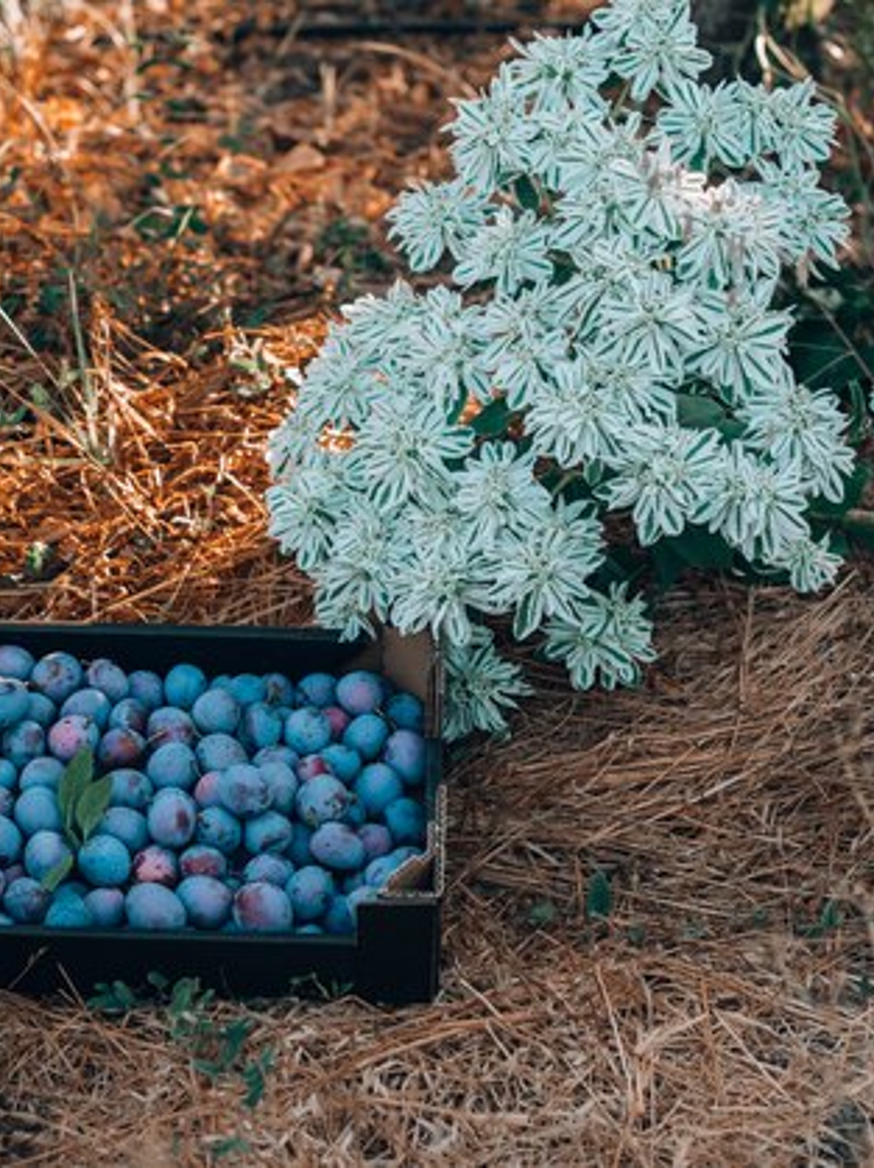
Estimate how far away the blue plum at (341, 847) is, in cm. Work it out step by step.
Endpoints: (309, 847), (365, 847)
Actual span ≈ 7.1 cm
Apparent span = 365 − 309 = 56 px
Focal length ≈ 2070 px
Distance from the camera = focal length × actual span ÷ apparent span = 2070 × 7.1 ÷ 56 = 262.4 cm
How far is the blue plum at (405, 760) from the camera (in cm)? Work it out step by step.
Endpoints: (407, 729), (407, 786)
Actual span ≈ 7.5 cm
Apparent span = 786 − 729 = 57 px
Distance from the camera = focal length × actual span ÷ apparent span = 2070 × 7.5 ÷ 57 = 272.4 cm
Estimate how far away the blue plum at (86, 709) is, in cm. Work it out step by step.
Endpoints: (64, 700), (110, 712)
Actual span ≈ 6.4 cm
Apparent span = √((110 − 64)² + (712 − 700)²) = 48 px
Distance from the camera = focal length × actual span ÷ apparent span = 2070 × 6.4 ÷ 48 = 276.0 cm
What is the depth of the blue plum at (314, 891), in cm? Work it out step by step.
Endpoints: (311, 865), (311, 924)
Actual span ≈ 7.4 cm
Apparent span = 924 − 865 = 59 px
Distance from the camera = focal length × actual span ÷ apparent span = 2070 × 7.4 ÷ 59 = 259.6 cm
